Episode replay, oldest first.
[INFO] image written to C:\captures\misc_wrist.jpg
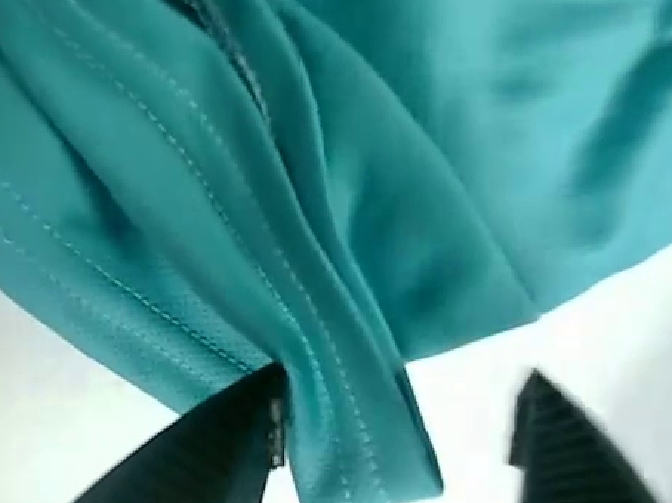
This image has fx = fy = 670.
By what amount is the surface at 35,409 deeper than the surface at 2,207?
0.8 inches
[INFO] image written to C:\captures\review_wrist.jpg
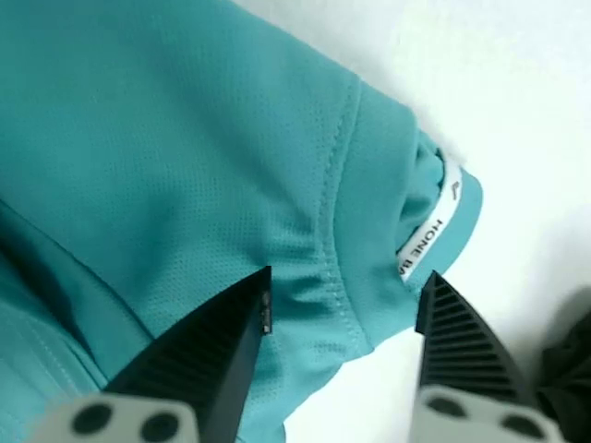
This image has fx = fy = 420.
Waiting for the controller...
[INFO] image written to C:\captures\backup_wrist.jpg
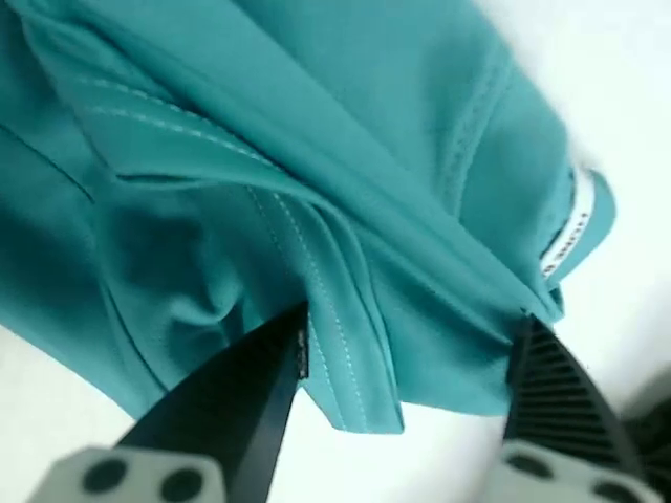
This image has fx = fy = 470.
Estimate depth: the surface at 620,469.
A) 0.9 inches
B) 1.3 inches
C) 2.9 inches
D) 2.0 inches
C) 2.9 inches
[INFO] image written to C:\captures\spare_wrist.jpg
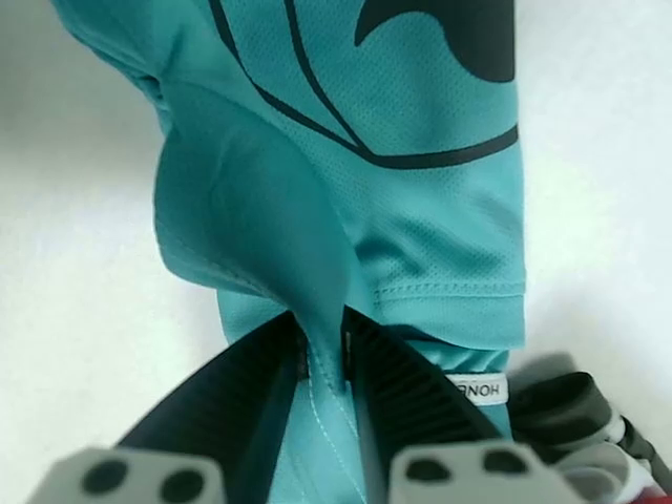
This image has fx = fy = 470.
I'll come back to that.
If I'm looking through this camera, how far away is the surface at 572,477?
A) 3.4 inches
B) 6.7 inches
B) 6.7 inches
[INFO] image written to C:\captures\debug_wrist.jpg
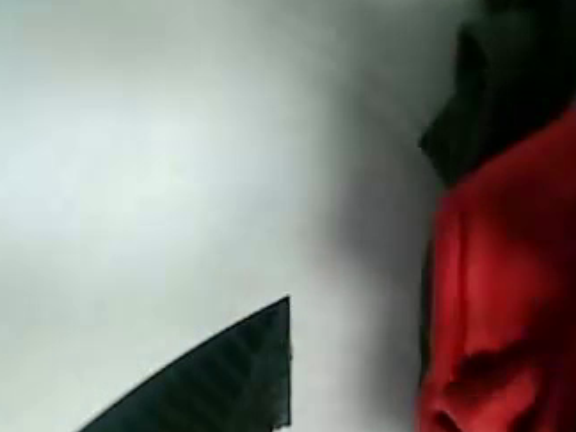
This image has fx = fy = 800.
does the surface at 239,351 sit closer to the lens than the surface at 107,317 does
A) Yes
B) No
A) Yes
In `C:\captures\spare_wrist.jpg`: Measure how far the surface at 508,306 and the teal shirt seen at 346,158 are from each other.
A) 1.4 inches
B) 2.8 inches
B) 2.8 inches
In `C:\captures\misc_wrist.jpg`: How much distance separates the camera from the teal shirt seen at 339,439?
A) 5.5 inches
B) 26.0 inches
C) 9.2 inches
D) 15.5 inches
A) 5.5 inches
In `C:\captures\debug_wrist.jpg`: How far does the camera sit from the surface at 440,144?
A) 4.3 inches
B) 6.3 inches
B) 6.3 inches
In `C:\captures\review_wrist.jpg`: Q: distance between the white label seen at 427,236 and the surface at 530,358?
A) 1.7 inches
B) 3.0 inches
B) 3.0 inches
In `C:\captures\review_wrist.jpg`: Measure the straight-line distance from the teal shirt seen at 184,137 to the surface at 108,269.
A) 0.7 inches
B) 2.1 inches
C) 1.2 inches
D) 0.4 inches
B) 2.1 inches
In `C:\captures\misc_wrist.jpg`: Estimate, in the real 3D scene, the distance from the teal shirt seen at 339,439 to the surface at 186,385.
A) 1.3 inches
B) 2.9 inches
A) 1.3 inches
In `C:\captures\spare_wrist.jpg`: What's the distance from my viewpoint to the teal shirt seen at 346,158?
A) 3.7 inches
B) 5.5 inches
B) 5.5 inches
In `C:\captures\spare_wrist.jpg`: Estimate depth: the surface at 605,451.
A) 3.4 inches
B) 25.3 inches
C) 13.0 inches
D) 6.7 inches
D) 6.7 inches
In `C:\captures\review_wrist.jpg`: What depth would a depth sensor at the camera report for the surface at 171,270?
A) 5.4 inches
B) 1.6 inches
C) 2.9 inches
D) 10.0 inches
A) 5.4 inches
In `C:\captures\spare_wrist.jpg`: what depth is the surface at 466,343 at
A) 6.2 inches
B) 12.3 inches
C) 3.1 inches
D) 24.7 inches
A) 6.2 inches
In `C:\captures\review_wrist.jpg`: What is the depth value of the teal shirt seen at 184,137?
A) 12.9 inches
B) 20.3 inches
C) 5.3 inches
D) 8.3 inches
C) 5.3 inches
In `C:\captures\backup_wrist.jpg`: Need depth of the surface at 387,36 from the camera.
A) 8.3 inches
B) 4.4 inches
B) 4.4 inches
